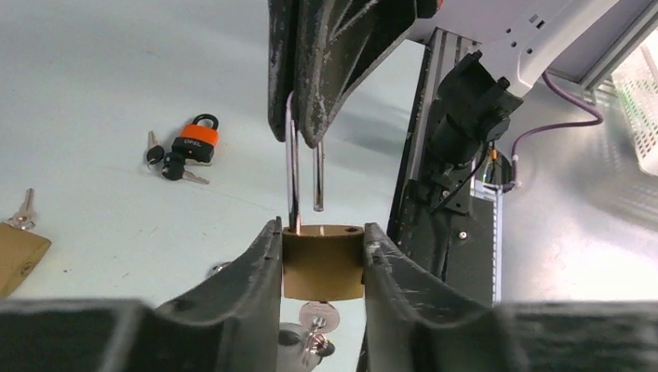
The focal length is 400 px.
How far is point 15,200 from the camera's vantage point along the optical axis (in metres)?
0.414

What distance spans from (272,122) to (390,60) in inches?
22.87

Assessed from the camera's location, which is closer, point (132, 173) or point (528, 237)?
point (132, 173)

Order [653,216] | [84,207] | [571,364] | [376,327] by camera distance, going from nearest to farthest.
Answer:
[571,364] < [376,327] < [84,207] < [653,216]

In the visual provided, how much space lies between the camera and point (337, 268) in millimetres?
134

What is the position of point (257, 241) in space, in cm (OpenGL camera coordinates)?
(-2.1, -1.6, -11.8)

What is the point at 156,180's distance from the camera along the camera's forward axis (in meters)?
0.458

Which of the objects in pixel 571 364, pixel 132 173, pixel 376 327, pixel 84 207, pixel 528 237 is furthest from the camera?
pixel 528 237

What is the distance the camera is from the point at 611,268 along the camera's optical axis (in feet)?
1.680

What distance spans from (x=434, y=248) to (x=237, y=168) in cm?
25.4

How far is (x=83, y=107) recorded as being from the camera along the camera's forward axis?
1.632 feet

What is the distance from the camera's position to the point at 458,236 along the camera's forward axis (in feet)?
1.599

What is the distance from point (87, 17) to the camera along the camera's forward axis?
593 mm

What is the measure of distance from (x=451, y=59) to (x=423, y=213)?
348 mm

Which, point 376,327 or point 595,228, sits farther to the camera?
point 595,228

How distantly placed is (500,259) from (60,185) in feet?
1.674

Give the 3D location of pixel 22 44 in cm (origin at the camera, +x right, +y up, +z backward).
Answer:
(-41.7, 19.3, -53.9)

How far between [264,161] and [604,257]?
0.460 m

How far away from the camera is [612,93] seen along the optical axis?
0.742 metres

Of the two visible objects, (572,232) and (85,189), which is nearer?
(85,189)

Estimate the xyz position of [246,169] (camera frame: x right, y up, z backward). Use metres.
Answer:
(-0.101, 0.020, -0.491)

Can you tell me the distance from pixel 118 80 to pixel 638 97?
806mm

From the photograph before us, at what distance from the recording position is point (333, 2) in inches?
5.08
